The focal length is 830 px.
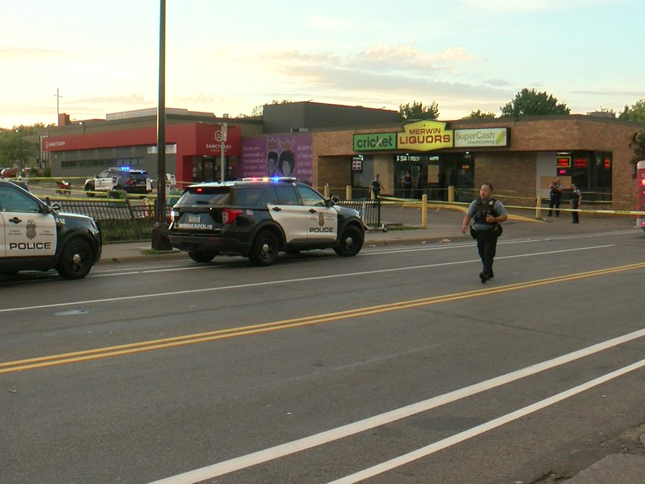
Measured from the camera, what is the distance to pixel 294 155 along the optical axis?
52.6 metres

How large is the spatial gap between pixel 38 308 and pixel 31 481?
6971mm

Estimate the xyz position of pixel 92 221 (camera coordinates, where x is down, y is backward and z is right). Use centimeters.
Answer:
(-38, -1553, -424)

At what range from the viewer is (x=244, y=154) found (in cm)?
5513

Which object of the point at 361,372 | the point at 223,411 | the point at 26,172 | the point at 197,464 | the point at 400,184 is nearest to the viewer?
the point at 197,464

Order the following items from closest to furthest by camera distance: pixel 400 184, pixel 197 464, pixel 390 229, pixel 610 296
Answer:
pixel 197 464
pixel 610 296
pixel 390 229
pixel 400 184

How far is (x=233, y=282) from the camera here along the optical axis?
47.7 feet

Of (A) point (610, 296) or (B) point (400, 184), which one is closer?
(A) point (610, 296)

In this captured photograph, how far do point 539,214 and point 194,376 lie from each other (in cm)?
3104

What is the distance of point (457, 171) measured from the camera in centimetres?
4481

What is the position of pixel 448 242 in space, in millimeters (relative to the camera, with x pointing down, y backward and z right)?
(22, -25663, 3900)

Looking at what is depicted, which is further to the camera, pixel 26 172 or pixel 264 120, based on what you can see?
pixel 26 172

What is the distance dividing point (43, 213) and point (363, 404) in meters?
9.52

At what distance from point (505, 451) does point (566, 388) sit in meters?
1.88

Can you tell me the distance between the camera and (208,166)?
180 feet

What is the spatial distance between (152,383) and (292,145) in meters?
45.8

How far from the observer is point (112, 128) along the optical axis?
6922cm

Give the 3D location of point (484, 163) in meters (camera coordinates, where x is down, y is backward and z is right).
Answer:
(-4.07, -42.98, 8.44)

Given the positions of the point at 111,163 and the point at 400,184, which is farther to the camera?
the point at 111,163

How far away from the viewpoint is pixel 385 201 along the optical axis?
38.7 metres

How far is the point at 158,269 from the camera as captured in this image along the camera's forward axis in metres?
16.8

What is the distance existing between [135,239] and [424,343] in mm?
14897

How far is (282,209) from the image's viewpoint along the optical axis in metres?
17.9
